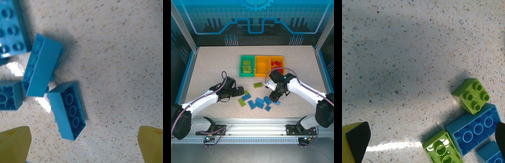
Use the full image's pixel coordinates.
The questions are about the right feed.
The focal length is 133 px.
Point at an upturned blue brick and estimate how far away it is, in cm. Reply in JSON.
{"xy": [474, 129], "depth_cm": 15.8}
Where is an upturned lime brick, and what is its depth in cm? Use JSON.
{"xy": [444, 150], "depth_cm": 15.1}
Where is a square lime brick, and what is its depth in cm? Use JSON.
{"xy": [471, 95], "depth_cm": 14.7}
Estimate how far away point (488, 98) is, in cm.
15.4
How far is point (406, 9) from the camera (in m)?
0.145
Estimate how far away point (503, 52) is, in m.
0.189
